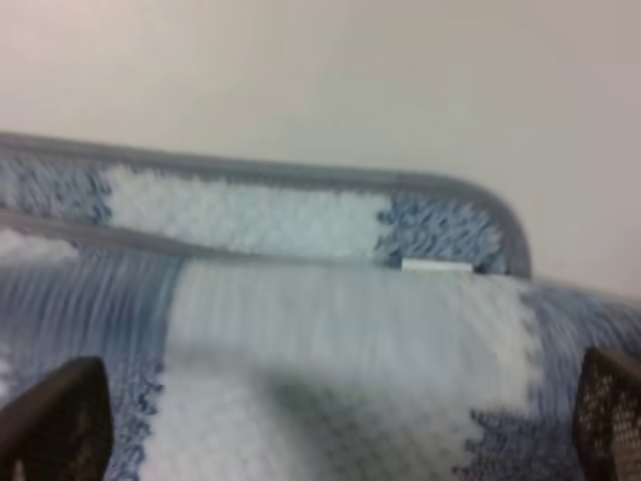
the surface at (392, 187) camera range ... 7.3 inches.
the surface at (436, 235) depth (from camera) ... 7.4 inches.
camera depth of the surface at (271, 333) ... 6.9 inches.
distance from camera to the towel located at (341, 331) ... 6.9 inches.
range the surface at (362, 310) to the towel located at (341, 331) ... 0.3 inches.
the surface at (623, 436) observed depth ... 3.8 inches.
